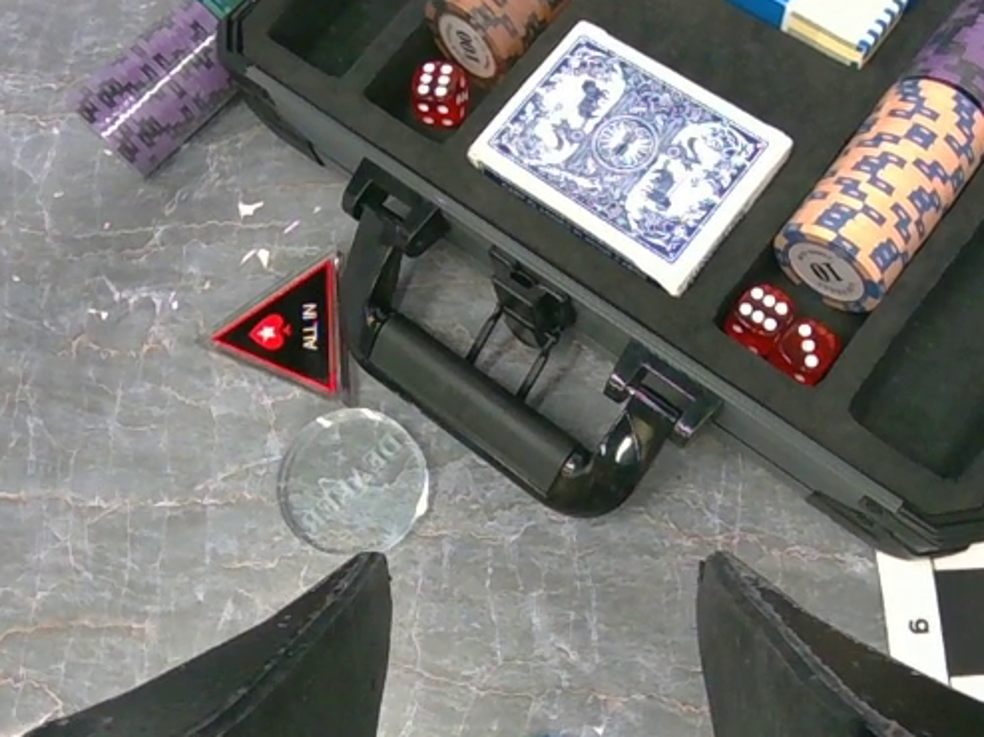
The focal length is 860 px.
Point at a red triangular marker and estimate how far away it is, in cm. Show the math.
Position in the image: (277, 337)
Edge pixels: (211, 337), (336, 326)
Span in the image = sqrt((336 - 211)^2 + (337 - 326)^2) = 125 px
Actual span: about 5.2 cm
Depth = focal length * actual span / span in the image = 860 * 5.2 / 125 = 35.8 cm
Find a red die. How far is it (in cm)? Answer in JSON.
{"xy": [441, 84], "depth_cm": 31.8}
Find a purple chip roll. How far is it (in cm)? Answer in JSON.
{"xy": [160, 90], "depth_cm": 34.8}
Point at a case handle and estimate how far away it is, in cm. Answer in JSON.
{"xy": [582, 479], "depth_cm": 30.1}
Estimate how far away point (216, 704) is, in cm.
8.2
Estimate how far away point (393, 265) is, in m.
0.320
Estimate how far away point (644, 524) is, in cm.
32.0
